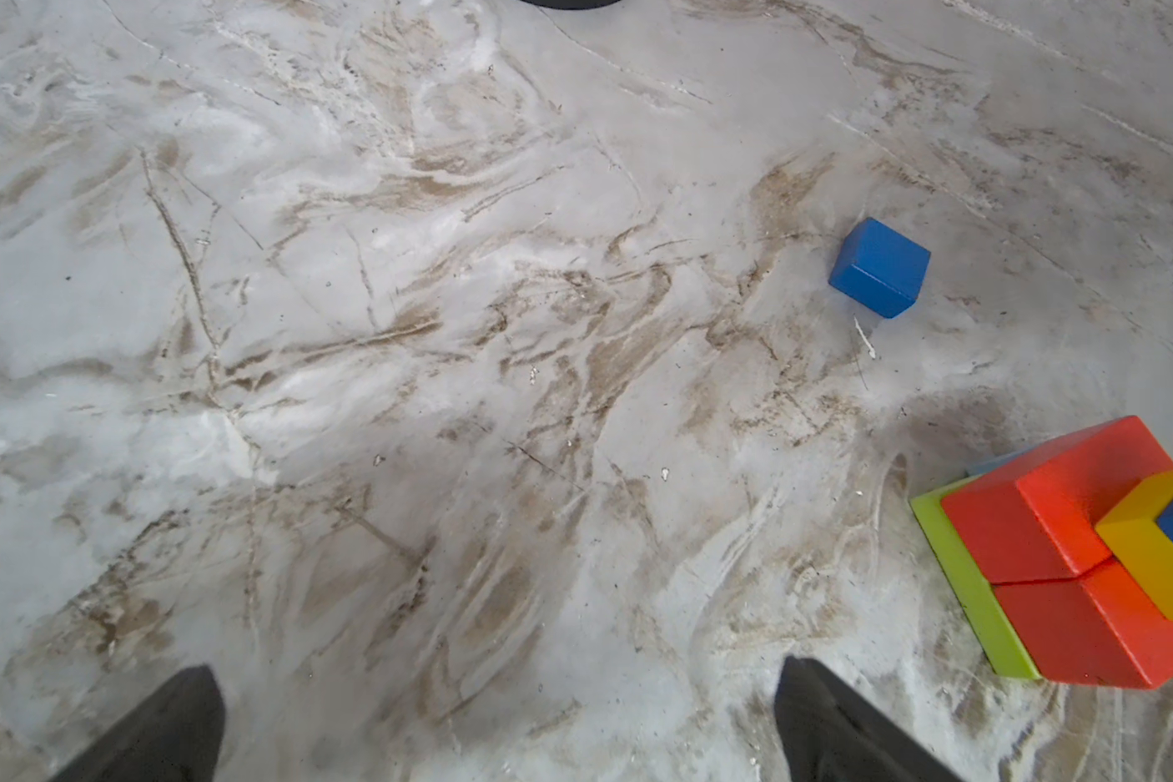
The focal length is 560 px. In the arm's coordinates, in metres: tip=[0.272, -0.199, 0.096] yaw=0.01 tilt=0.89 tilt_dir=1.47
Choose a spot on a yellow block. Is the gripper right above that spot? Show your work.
Yellow block: at (1160, 568)
Going straight down, the gripper lands at: (459, 680)
Error right in the image ≈ 0.193 m
Error up in the image ≈ 0.026 m
Image right, in the arm's axes = (cos(yaw), sin(yaw)) = (cos(0.01), sin(0.01)) = (1.000, 0.010)
Image up, in the arm's axes = (-sin(yaw), cos(yaw)) = (-0.010, 1.000)
Move = error right × image right + error up × image up = 0.193 × (1.000, 0.010) + 0.026 × (-0.010, 1.000) = (0.193, 0.028) m
New position = tip + move = (0.272, -0.199) + (0.193, 0.028) = (0.465, -0.171) m
Distance to move = √(0.193² + 0.028²) = 0.195 m
Lined up (within 0.02 m)? 0.195 ≥ 0.02, so no
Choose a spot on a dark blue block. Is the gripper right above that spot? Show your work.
Dark blue block: at (883, 262)
Going straight down, the gripper lands at: (459, 680)
Error right in the image ≈ 0.173 m
Error up in the image ≈ 0.145 m
Image right, in the arm's axes = (cos(yaw), sin(yaw)) = (cos(0.01), sin(0.01)) = (1.000, 0.010)
Image up, in the arm's axes = (-sin(yaw), cos(yaw)) = (-0.010, 1.000)
Move = error right × image right + error up × image up = 0.173 × (1.000, 0.010) + 0.145 × (-0.010, 1.000) = (0.172, 0.147) m
New position = tip + move = (0.272, -0.199) + (0.172, 0.147) = (0.444, -0.052) m
Distance to move = √(0.172² + 0.147²) = 0.226 m
Lined up (within 0.02 m)? 0.226 ≥ 0.02, so no
